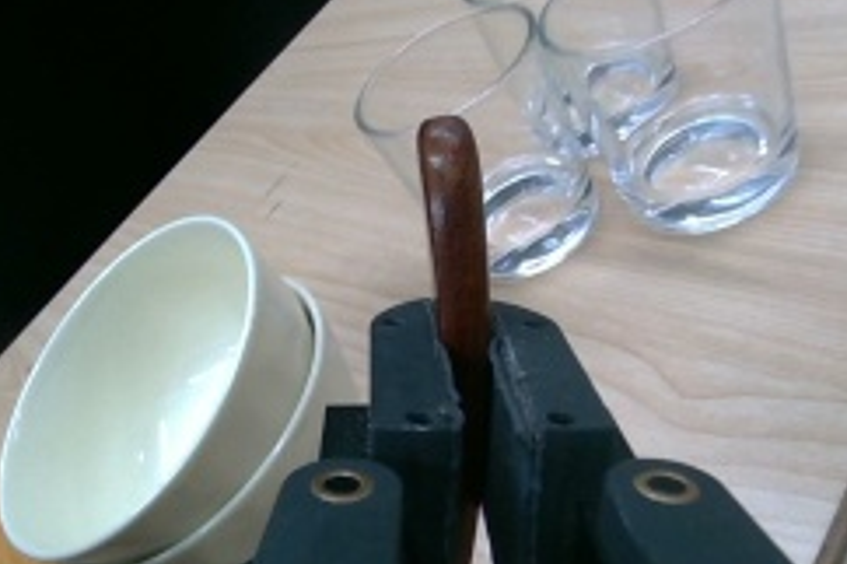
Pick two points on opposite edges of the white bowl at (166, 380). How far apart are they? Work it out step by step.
Physical span ~ 11.1 cm
Opposite edges: (22, 551), (268, 268)
Apparent span = sqrt((268 - 22)**2 + (551 - 268)**2) = 375 px
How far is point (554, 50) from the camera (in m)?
0.241
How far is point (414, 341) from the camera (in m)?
0.093
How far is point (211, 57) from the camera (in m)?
1.452
